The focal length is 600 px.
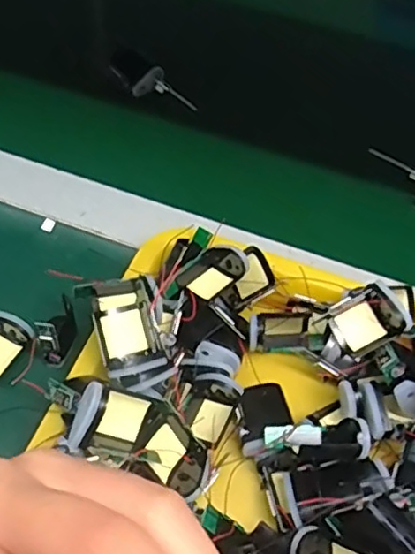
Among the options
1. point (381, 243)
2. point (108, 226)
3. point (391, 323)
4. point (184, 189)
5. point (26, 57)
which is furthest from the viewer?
point (26, 57)

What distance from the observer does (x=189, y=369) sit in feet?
1.292

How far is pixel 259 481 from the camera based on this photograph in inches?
14.08

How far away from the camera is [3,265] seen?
0.456 metres

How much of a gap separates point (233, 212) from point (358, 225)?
11.8cm

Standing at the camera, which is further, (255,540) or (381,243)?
(381,243)

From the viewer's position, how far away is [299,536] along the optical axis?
0.999 ft

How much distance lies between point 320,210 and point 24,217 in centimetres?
26.0

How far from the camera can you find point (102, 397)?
0.992ft

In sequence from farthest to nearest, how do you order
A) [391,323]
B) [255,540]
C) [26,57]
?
[26,57]
[391,323]
[255,540]

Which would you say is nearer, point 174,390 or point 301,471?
point 301,471

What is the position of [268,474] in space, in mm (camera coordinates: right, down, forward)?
(37, 119, 359)

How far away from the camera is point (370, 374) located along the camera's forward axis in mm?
384

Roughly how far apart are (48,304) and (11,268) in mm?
43

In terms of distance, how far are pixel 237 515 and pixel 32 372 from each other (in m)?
0.163

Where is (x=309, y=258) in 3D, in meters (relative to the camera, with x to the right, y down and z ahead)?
(0.079, -0.014, 0.473)

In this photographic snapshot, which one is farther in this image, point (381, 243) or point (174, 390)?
point (381, 243)

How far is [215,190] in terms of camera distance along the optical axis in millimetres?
586

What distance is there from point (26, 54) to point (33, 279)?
48.9cm

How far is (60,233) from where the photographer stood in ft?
1.530

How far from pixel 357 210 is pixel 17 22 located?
21.72 inches

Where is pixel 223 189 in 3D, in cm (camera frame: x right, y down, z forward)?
(1.5, -8.4, 58.3)

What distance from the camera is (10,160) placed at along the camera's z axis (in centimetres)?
51.5
